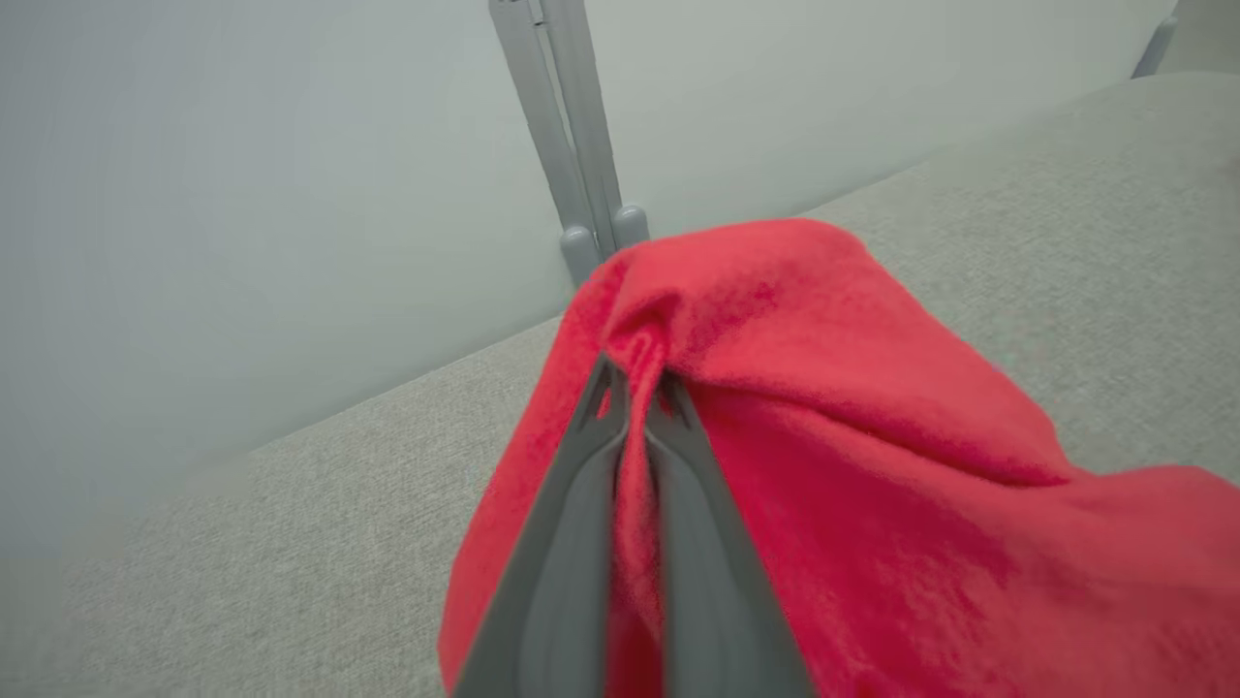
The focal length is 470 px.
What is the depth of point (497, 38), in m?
0.388
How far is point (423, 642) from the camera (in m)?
0.164
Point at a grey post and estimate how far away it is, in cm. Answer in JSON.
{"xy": [573, 145], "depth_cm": 47.0}
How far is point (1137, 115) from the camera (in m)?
0.322
